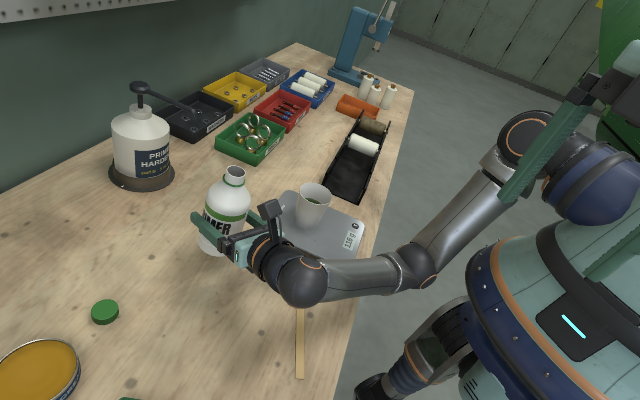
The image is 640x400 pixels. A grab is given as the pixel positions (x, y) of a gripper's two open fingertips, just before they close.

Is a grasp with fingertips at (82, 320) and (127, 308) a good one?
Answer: Yes

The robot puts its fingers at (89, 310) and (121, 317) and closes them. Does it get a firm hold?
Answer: Yes

